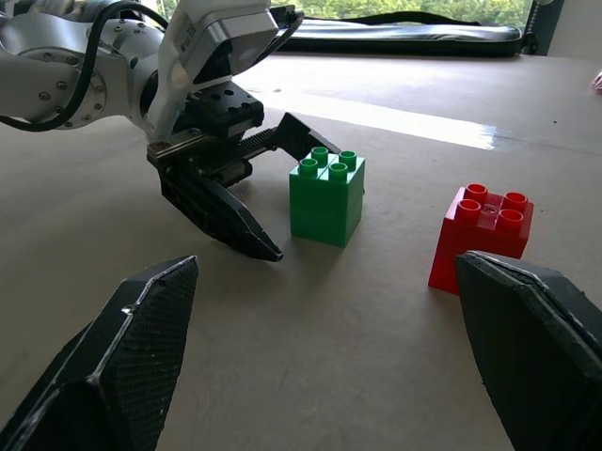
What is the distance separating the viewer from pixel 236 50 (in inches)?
7.30

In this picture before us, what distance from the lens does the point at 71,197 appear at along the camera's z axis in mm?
262

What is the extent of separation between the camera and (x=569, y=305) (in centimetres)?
6.5

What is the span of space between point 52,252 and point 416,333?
0.663 ft

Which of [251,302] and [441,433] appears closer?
[441,433]

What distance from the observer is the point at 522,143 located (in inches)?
12.06

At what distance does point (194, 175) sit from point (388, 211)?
0.390 ft

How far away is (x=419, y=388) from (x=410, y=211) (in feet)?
0.389

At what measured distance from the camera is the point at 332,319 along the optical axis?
166mm

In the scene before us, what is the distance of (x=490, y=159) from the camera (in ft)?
0.928

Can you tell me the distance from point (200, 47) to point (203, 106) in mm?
38

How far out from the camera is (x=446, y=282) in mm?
177

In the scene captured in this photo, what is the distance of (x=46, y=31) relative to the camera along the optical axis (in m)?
0.224

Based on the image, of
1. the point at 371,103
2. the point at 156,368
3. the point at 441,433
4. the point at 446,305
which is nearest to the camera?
the point at 156,368

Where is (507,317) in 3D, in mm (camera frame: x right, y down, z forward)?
(42, 18, 73)

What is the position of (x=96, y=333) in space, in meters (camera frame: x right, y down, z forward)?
(-0.034, 0.019, 0.064)

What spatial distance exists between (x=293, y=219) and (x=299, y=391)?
0.100m

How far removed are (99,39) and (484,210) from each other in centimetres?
24.5

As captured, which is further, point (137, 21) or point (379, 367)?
point (137, 21)

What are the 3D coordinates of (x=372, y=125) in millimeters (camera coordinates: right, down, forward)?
(71, -93, 343)

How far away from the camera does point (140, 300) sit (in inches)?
2.74

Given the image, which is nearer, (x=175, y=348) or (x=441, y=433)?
(x=175, y=348)

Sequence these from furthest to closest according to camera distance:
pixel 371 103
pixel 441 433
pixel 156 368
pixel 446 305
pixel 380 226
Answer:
1. pixel 371 103
2. pixel 380 226
3. pixel 446 305
4. pixel 441 433
5. pixel 156 368
